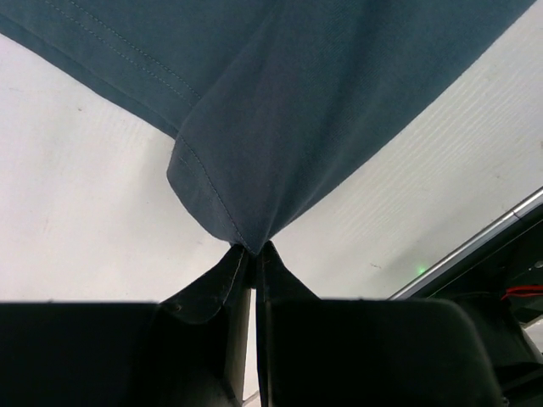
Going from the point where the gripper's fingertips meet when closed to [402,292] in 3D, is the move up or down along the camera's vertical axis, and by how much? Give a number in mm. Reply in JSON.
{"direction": "down", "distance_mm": 46}

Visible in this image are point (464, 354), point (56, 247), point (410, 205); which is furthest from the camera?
point (56, 247)

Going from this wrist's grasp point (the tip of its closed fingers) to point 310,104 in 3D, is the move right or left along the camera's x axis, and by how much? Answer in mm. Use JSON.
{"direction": "right", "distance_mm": 26}

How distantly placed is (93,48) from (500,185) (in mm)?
228

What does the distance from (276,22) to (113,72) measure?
8.0 cm

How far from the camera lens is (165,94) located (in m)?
0.163

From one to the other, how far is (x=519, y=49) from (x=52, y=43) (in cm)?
21.3

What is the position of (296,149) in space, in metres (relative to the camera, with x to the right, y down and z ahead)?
(0.014, -0.030, 0.167)

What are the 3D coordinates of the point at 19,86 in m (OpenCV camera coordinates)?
(-0.121, -0.060, 0.160)

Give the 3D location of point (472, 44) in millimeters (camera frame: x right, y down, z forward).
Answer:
(92, -74, 147)

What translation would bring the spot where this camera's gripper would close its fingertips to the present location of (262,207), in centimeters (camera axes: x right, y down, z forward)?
(0.3, -1.8, 1.3)

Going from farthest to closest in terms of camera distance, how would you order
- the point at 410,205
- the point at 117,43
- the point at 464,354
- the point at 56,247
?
the point at 56,247
the point at 410,205
the point at 117,43
the point at 464,354

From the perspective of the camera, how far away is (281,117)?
161mm

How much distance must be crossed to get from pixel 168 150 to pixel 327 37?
0.323 feet

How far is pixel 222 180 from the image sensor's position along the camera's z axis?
0.567 feet

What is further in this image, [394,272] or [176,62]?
[394,272]

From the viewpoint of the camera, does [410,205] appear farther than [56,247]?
No

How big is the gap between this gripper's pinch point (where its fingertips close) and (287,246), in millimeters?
74

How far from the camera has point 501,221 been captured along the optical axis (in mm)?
209

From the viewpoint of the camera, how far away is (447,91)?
0.529ft

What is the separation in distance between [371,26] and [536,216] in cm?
17.0

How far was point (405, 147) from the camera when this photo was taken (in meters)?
0.179

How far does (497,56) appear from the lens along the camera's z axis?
152 mm

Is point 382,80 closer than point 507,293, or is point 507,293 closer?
point 382,80

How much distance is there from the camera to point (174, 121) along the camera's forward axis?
17.0 centimetres

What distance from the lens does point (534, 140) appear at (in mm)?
176

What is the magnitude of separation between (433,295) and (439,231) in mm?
61
